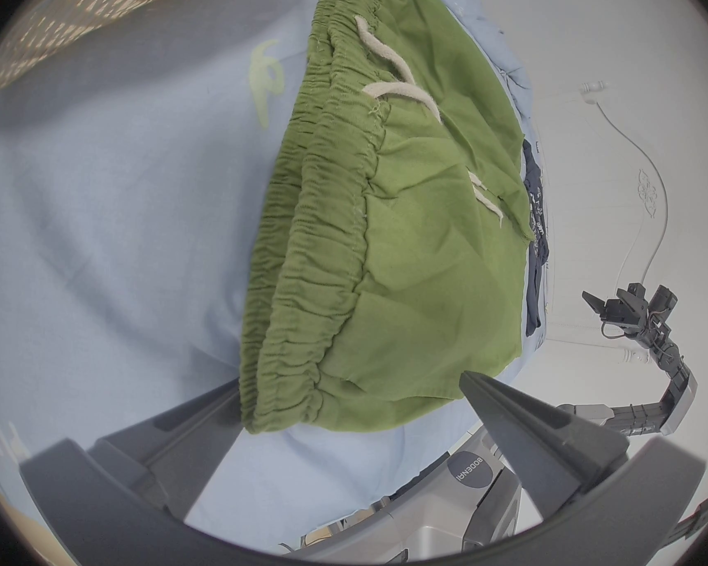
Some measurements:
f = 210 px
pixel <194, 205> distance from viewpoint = 2.6in
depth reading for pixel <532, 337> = 22.2in
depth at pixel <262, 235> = 3.2in
